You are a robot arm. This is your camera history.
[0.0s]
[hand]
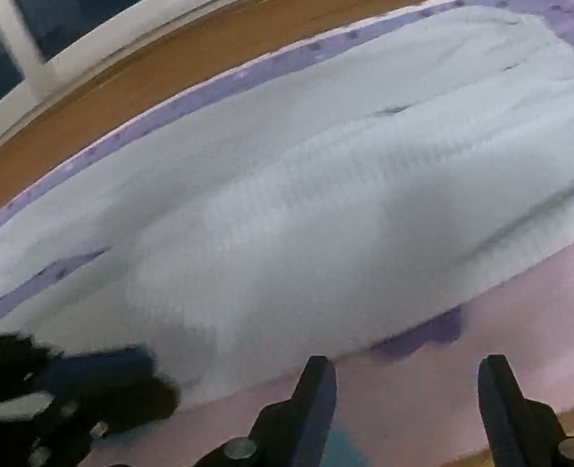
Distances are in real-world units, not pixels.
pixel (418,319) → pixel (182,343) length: 0.132 m
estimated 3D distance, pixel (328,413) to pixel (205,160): 0.285 m
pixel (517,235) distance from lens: 0.180 m
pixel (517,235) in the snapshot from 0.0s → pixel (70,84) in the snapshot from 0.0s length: 0.616 m
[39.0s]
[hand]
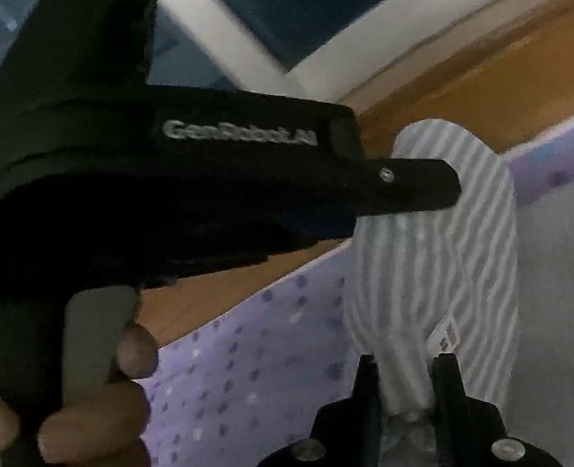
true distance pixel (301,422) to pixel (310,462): 0.157 m
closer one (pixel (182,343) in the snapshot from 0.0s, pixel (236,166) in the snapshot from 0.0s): pixel (182,343) in the snapshot from 0.0s
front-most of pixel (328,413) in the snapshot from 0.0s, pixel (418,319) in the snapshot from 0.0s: pixel (328,413) in the snapshot from 0.0s
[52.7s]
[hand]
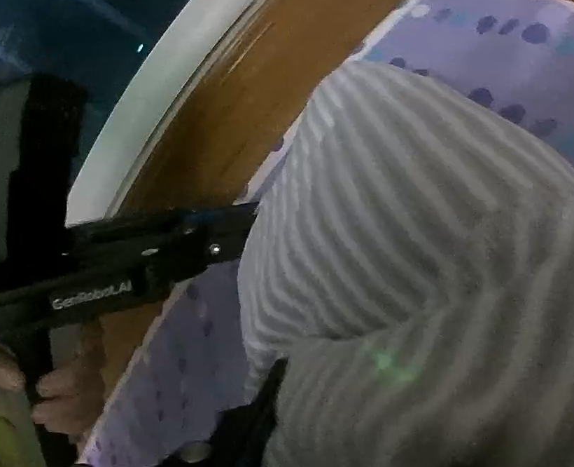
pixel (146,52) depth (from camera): 0.354 m
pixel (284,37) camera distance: 0.265 m
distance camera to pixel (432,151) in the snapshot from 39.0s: 0.150 m
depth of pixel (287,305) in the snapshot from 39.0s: 0.310 m
